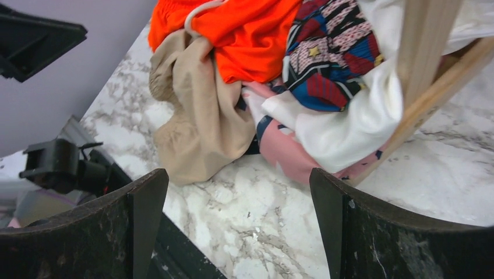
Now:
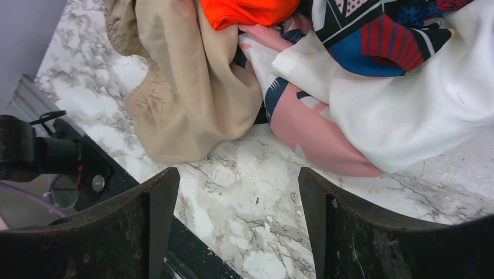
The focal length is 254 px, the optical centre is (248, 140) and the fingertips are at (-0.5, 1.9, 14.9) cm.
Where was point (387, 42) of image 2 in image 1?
[321, 88]
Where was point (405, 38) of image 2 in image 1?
[331, 86]
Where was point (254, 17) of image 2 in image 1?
[252, 76]
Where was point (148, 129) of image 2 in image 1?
[169, 154]
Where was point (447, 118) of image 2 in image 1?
[359, 132]
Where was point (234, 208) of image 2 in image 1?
[230, 221]
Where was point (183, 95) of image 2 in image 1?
[199, 125]
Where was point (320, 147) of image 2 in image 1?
[291, 160]
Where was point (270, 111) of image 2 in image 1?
[259, 138]
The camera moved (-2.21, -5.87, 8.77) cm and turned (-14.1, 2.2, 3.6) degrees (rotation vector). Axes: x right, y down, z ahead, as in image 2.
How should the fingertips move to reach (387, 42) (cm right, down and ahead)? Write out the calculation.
Match in image 1: (321, 88)
Lens distortion: small
With the camera's turn undone = (321, 88) rotated by (14.1, -2.2, -3.6) degrees = (311, 14)
Shift in x = 311 - 387 = -76 px
Pixels from centre = 311 - 248 = 63 px
Depth = (focal length * move right - pixels from centre * move ahead) / shift = (254 * (-2.21) - 63 * 8.77) / (-76) = (-561.34 - 552.51) / (-76) = -1113.85 / (-76) = 14.7 cm
Right of the camera = (x - centre x) * depth / focal length = (387 - 248) * 14.7 / 254 = 8.0 cm
Down from the camera = (y - centre y) * depth / focal length = (42 - 140) * 14.7 / 254 = -5.7 cm
From the fingertips = (right, down, depth) - fingertips = (8.0, -5.7, 14.7) - (-0.5, 1.9, 14.9) = (8.5, -7.6, -0.2) cm
Is that point where the fingertips would close? no
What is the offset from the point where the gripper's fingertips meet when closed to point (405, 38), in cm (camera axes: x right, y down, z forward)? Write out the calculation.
Match in image 1: (331, 86)
Lens distortion: small
With the camera's turn undone = (331, 86) rotated by (14.1, -2.2, -3.6) degrees = (321, 11)
Shift in x = 321 - 405 = -84 px
Pixels from centre = 321 - 248 = 73 px
Depth = (focal length * move right - pixels from centre * move ahead) / shift = (254 * (-2.21) - 73 * 8.77) / (-84) = (-561.34 - 640.21) / (-84) = -1201.55 / (-84) = 14.3 cm
Right of the camera ~ 9.0 cm
Down from the camera ~ -5.9 cm
From the fingertips = (right, down, depth) - fingertips = (9.0, -5.9, 14.3) - (-0.5, 1.9, 14.9) = (9.5, -7.8, -0.6) cm
Is that point where the fingertips would close? no
